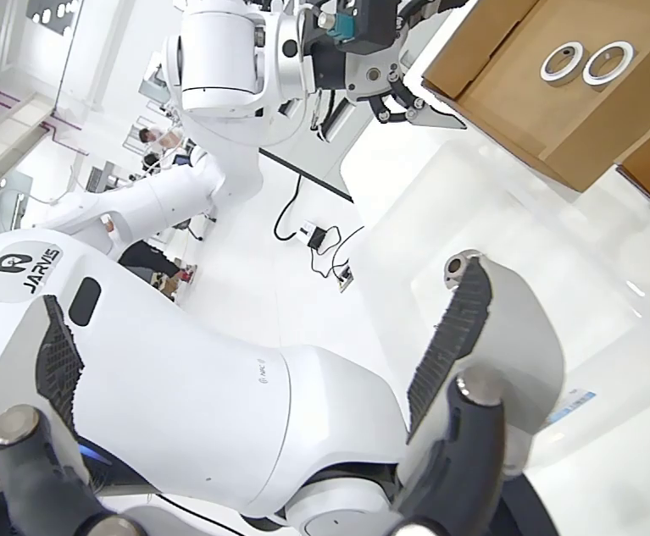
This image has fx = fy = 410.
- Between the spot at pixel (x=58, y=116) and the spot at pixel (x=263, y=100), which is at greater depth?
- the spot at pixel (x=58, y=116)
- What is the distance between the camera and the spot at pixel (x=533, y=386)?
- approximately 8.0 cm
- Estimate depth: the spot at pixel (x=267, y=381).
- approximately 49.1 cm
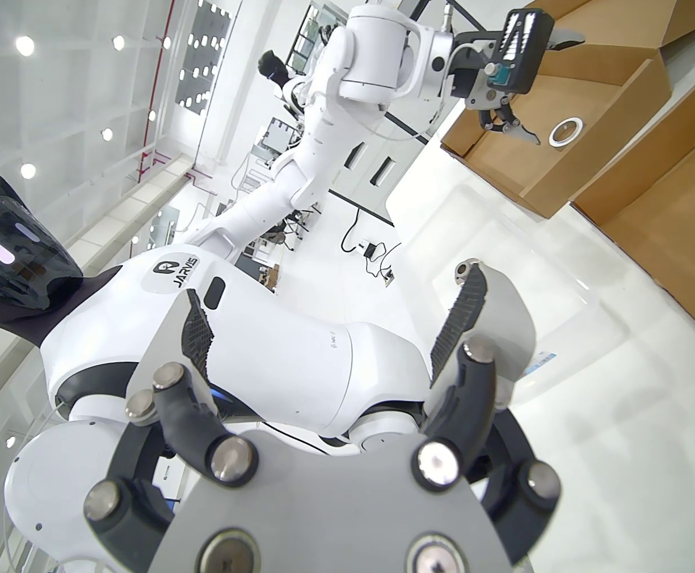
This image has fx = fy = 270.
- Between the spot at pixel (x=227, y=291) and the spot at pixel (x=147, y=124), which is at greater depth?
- the spot at pixel (x=147, y=124)
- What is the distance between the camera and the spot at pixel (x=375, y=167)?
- approximately 104.2 cm
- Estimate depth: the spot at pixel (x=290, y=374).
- approximately 43.5 cm
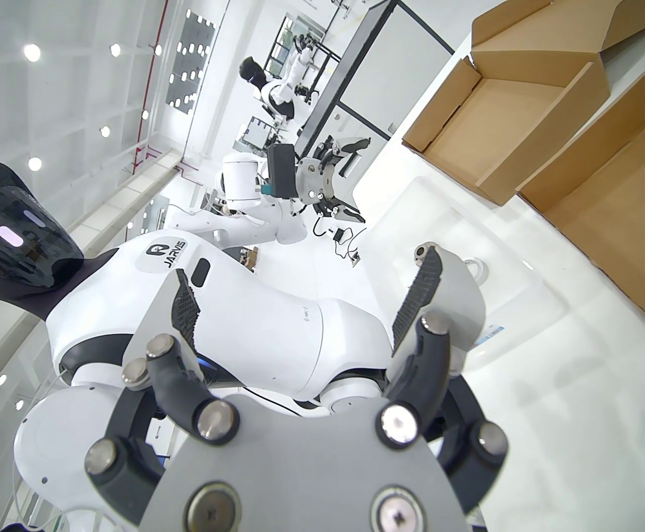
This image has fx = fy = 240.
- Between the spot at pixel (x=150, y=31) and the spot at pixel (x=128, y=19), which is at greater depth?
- the spot at pixel (x=150, y=31)
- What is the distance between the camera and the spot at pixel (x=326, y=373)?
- approximately 46.9 cm
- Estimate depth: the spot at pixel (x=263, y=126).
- approximately 579.3 cm
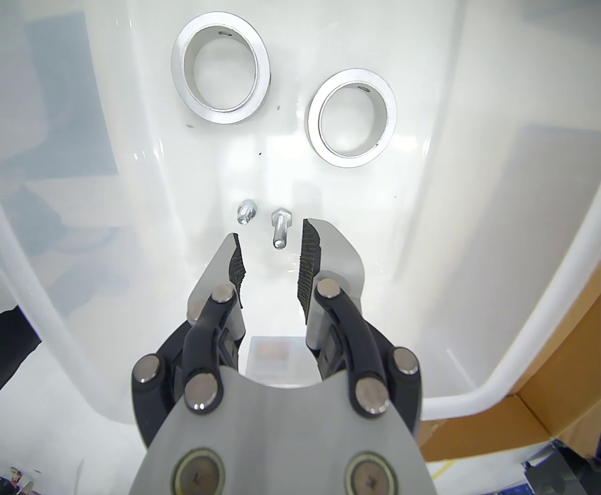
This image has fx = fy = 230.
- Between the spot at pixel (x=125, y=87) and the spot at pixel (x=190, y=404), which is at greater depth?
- the spot at pixel (x=125, y=87)
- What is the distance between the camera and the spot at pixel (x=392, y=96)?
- approximately 12.1 cm
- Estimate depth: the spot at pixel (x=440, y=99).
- approximately 12.9 cm
